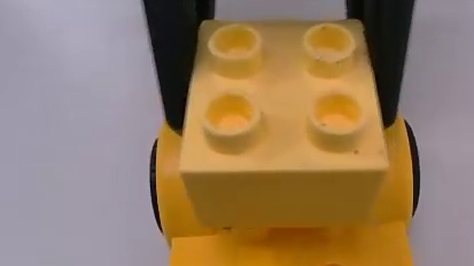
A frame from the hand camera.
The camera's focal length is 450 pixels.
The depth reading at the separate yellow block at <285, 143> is 70mm.
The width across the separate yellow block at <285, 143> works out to 31mm.
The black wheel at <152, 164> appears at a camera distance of 98mm.
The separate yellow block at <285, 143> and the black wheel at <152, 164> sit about 41mm from each other.
